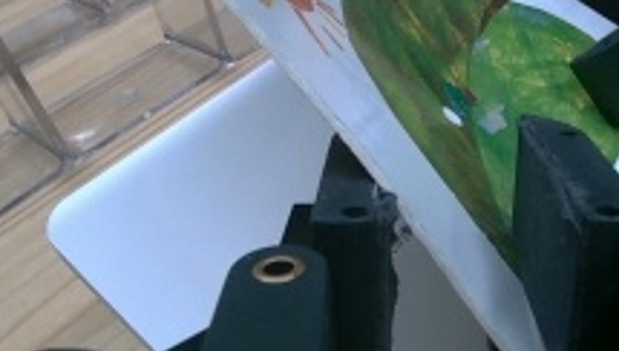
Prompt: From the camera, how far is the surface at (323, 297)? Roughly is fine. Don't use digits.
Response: sixty-six millimetres

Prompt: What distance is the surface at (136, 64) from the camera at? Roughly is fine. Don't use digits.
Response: three hundred nine millimetres

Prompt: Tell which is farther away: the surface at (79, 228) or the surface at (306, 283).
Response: the surface at (79, 228)

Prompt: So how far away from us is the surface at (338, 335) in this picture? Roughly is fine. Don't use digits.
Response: seventy-nine millimetres

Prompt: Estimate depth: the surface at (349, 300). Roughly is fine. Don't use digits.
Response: seventy-nine millimetres

